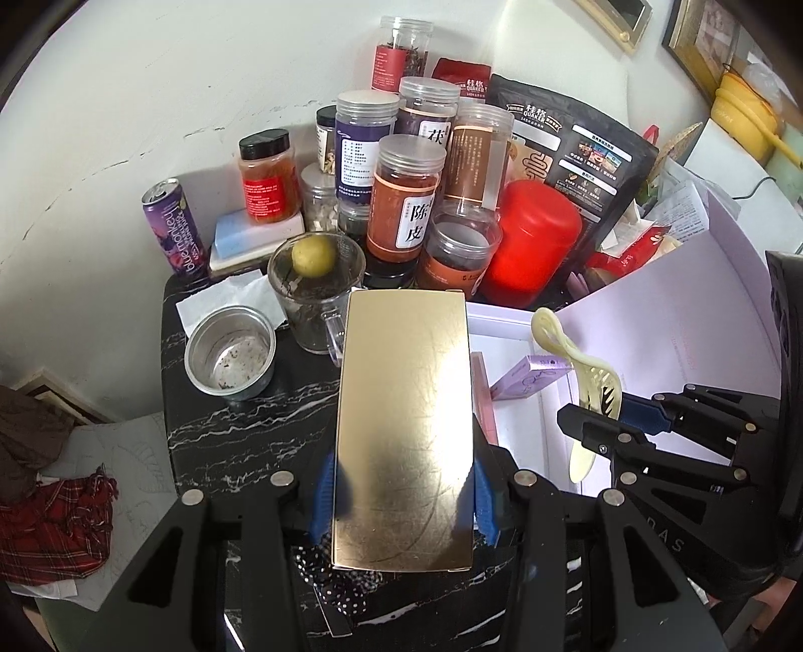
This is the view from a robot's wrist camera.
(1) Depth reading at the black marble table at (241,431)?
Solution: 27.5 cm.
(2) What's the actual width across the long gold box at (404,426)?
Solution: 4.4 cm.
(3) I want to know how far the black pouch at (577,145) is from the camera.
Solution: 28.5 cm.
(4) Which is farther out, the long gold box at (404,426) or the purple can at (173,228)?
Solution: The purple can.
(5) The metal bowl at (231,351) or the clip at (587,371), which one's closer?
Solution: The clip.
